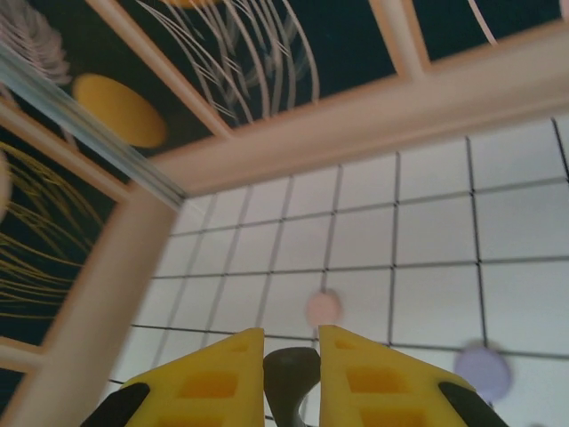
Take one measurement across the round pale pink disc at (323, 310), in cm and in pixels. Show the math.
Real size ≈ 4.6 cm
Edges: (307, 310), (340, 310)
Size in the image = 340 - 307 = 33 px
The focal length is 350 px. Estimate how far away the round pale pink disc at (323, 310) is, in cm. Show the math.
Distance = focal length × real size / size in the image = 350 × 4.6 / 33 = 48.8 cm
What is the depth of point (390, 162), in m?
0.556
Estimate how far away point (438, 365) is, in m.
0.371
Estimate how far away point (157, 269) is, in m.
0.741
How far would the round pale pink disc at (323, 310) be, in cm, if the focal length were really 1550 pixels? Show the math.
Distance = focal length × real size / size in the image = 1550 × 4.6 / 33 = 216.1 cm
